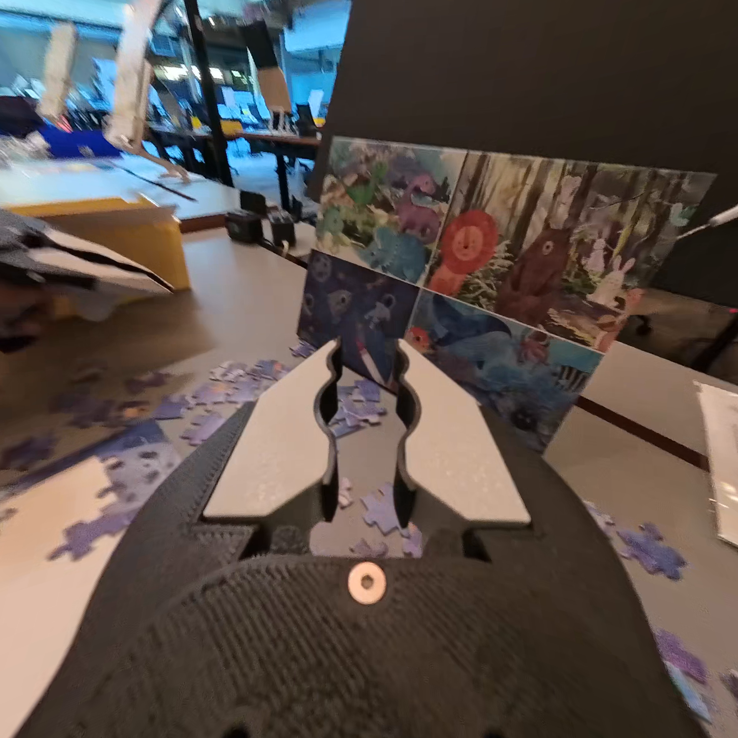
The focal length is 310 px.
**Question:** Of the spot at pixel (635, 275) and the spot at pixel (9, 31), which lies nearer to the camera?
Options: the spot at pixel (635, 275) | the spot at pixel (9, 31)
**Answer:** the spot at pixel (635, 275)

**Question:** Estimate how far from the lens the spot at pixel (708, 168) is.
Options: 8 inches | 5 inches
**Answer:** 8 inches

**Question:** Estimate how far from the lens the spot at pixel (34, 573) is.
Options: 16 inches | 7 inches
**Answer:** 7 inches

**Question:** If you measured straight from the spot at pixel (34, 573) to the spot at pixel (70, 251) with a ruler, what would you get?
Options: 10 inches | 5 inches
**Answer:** 10 inches

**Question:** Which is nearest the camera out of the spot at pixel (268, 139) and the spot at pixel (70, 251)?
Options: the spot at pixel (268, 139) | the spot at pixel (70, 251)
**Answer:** the spot at pixel (70, 251)

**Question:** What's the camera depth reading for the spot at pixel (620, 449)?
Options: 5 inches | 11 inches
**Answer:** 11 inches

